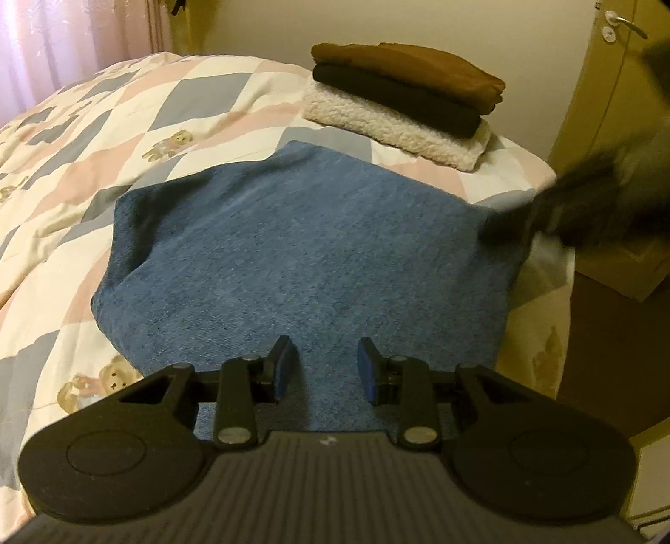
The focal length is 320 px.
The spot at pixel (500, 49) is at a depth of 93 centimetres.
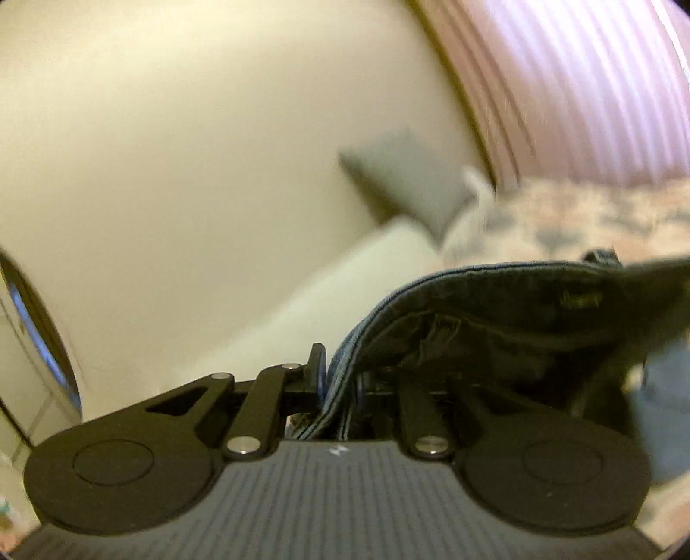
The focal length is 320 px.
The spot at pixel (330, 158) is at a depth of 95 centimetres.
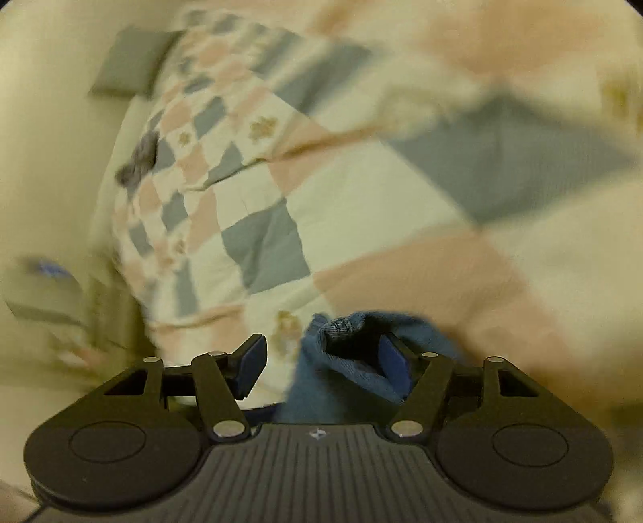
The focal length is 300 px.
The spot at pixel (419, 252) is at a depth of 20 centimetres.
